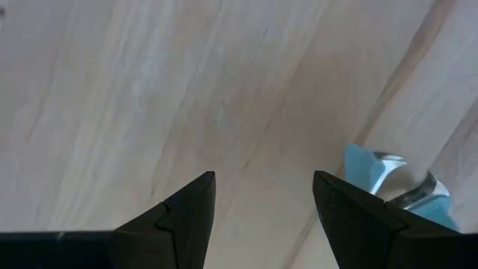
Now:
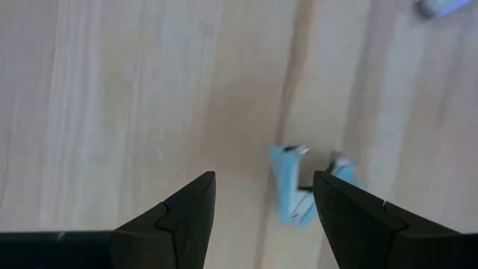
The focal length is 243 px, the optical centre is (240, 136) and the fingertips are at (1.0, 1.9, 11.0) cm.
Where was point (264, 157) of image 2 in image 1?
[335, 157]
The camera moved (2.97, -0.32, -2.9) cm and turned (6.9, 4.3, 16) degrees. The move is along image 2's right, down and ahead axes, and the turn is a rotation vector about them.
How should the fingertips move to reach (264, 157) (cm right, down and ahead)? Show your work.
Same point in image 1: (335, 157)
Lens distortion: small
Corrected for the turn = (335, 157) rotated by (-6.9, -4.3, -16) degrees = (322, 161)
Parallax in x = 322 - 264 = 58 px
Pixels from centre = 322 - 240 = 82 px
Depth = (focal length · move right - pixels from centre · move ahead) / parallax = (243 · 2.97 - 82 · (-2.9)) / 58 = (721.71 - (-237.8)) / 58 = 959.51 / 58 = 16.5 cm
Right of the camera = (x - centre x) · depth / focal length = (264 - 240) · 16.5 / 243 = 1.6 cm
Down from the camera = (y - centre y) · depth / focal length = (157 - 136) · 16.5 / 243 = 1.4 cm
From the fingertips = (right, down, depth) - fingertips = (1.6, 1.4, 16.5) - (1.0, 1.9, 11.0) = (0.6, -0.5, 5.5) cm
If I closed now, would that point be between the fingertips? no
